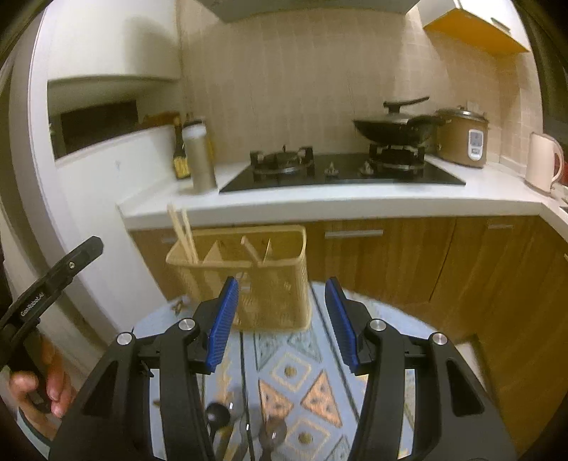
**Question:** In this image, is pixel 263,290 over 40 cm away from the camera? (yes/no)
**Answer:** No.

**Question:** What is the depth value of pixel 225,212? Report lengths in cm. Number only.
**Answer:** 51.1

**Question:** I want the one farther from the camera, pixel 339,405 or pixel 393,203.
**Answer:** pixel 393,203

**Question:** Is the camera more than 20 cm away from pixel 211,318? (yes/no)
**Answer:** No.

